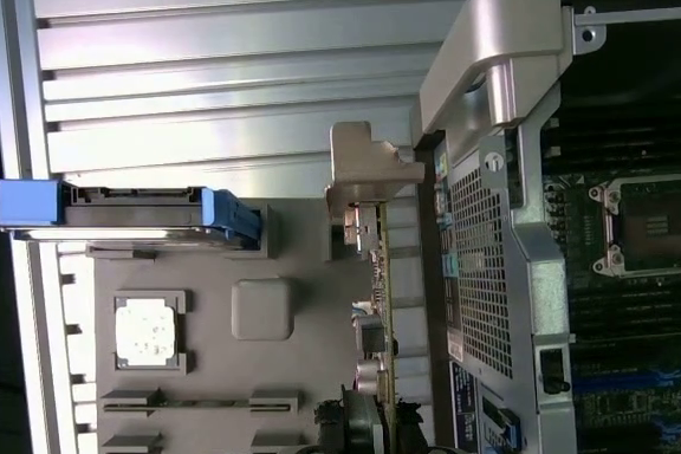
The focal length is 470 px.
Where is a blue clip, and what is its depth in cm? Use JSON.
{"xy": [28, 201], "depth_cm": 20.5}
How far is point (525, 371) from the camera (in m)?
0.21
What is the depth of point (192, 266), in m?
0.36
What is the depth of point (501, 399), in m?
0.25
